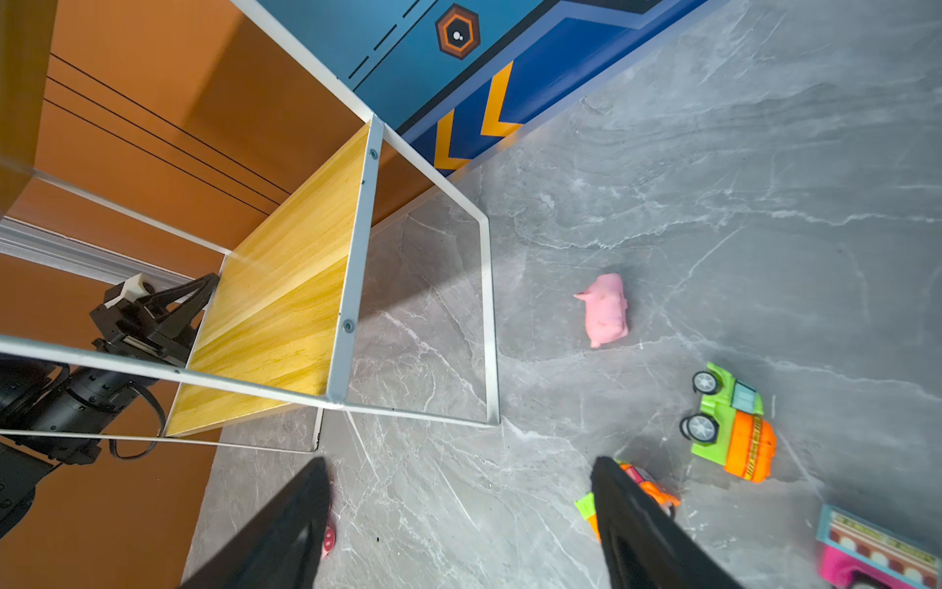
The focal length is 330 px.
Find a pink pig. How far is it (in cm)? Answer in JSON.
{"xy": [606, 305], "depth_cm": 22.6}
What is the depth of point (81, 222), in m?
0.562
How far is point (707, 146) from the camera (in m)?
0.247
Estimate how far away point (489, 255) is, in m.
0.350
